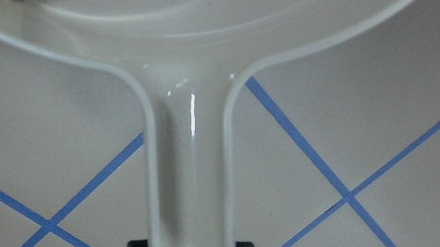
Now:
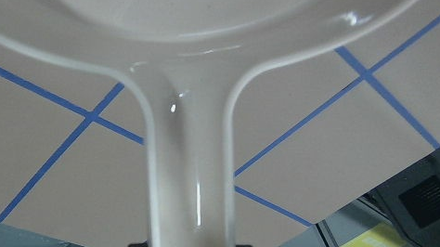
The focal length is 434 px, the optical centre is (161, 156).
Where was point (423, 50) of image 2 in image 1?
[403, 174]
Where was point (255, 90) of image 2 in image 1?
[235, 206]
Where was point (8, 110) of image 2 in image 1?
out of view
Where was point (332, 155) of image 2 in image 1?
out of view
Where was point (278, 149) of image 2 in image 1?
out of view
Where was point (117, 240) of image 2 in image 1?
out of view
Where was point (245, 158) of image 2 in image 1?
out of view
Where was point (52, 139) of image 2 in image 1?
out of view
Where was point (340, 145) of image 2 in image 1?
out of view
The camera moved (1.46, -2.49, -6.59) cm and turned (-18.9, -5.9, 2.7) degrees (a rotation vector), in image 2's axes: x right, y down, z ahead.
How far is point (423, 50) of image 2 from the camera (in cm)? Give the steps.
Match in image 1: (403, 174)
Lens distortion: small
Without the rotation = (403, 174) rotated by (18.9, 5.9, -2.7) degrees = (477, 9)
Disparity in x = 477 − 423 = 54 px
Pixels from centre = 477 − 161 = 316 px
Depth = (focal length × move right − pixels from centre × move ahead) / disparity = (434 × 1.46 − 316 × (-6.59)) / 54 = (633.64 − (-2082.44)) / 54 = 2716.08 / 54 = 50.3 cm
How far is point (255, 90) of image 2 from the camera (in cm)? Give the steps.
Match in image 1: (235, 206)
Lens distortion: small
Without the rotation = (235, 206) rotated by (18.9, 5.9, -2.7) degrees = (283, 56)
Disparity in y = 56 − 90 = -34 px
Pixels from centre = 56 − 156 = -100 px
Depth = (focal length × move down − pixels from centre × move ahead) / disparity = (434 × (-2.49) − (-100) × (-6.59)) / (-34) = (-1080.66 − 659) / (-34) = -1739.66 / (-34) = 51.2 cm
